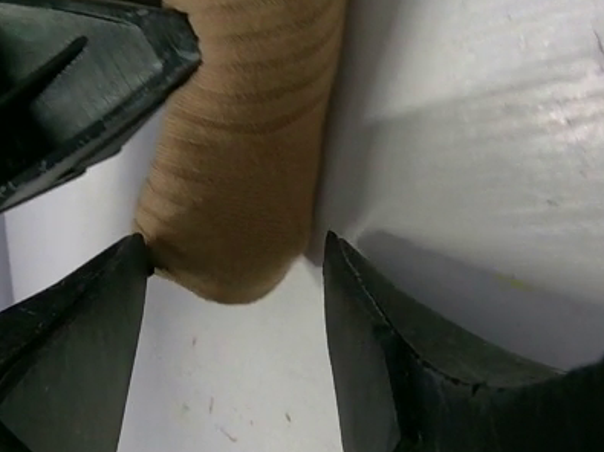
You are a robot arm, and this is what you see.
[request] What's the depth of the spot at (364, 173) in this frame (cm)?
[reply] 15.0 cm or so.
[request] what is distance between the spot at (288, 252) and the spot at (496, 237)
(Unit: cm)
[reply] Somewhere around 5.8 cm.
[request] Given the spot at (375, 261) and the spot at (535, 214), return the one closer to the camera.
[reply] It's the spot at (535, 214).
[request] Please report the distance between the lens and the spot at (496, 237). (Unit: cm)
[reply] Around 12.0 cm.
[request] how far away is the spot at (288, 252) from the camera in this shot
(Unit: cm)
[reply] It's about 16.1 cm away.
[request] Could you tell me how far apart the spot at (210, 387) and the spot at (132, 95) really are (cm)?
[reply] 14.1 cm or so.
